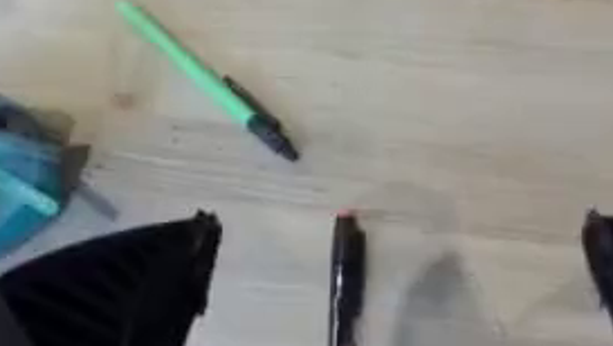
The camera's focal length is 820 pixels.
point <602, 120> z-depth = 429 mm
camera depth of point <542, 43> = 443 mm
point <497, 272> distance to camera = 430 mm
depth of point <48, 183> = 469 mm
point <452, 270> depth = 436 mm
